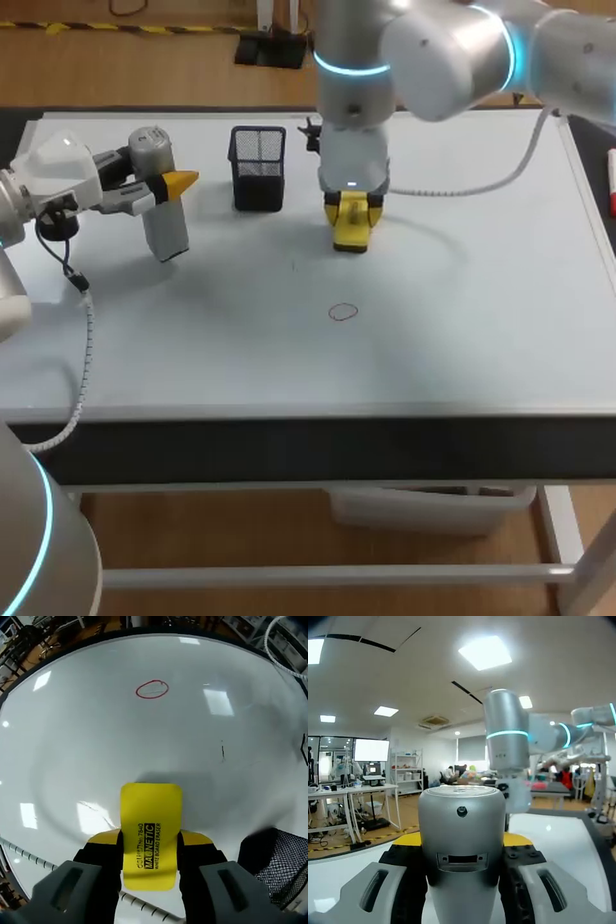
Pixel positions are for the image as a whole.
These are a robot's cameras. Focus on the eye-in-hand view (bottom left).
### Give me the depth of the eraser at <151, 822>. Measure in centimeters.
9.3

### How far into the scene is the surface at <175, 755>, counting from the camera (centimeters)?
13.3

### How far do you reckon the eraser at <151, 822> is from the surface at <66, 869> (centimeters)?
6.6

